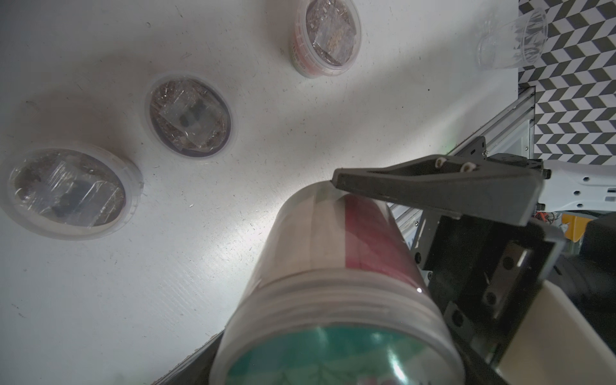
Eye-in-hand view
distance camera to the spot at (166,328) (inches): 10.7
the spot at (76,294) observed depth (inches): 8.9
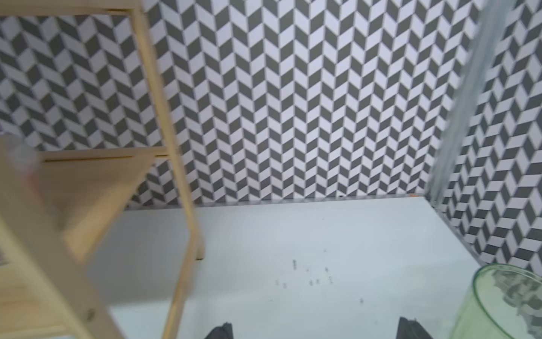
distance camera to the spot at (180,102) (inches): 19.2
the spot at (290,136) observed depth (inches): 20.5
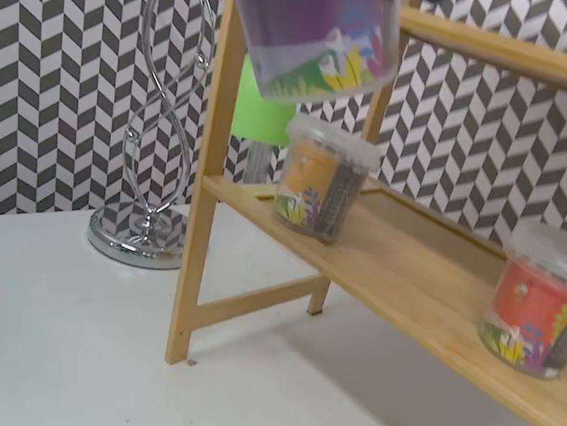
distance camera to the spot at (511,101) (inches): 24.6
the seed container located at (311,4) observed depth (inches): 6.3
